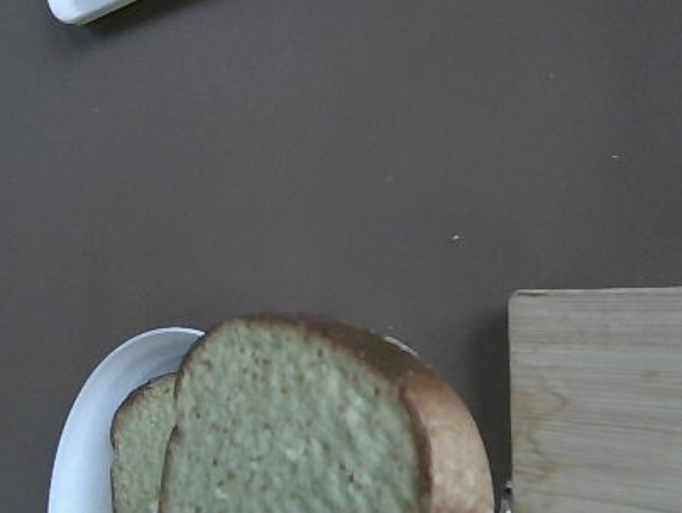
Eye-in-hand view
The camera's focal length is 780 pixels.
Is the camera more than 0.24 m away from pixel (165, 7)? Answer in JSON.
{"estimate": true}
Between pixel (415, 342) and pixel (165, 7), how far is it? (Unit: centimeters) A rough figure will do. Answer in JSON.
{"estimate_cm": 24}
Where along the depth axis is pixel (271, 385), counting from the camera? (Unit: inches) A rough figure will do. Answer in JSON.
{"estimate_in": 7}
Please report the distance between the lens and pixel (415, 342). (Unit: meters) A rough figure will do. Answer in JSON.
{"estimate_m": 0.30}
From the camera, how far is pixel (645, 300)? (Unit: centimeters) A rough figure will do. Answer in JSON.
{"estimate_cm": 23}
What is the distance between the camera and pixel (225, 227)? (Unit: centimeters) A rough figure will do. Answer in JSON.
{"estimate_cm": 38}
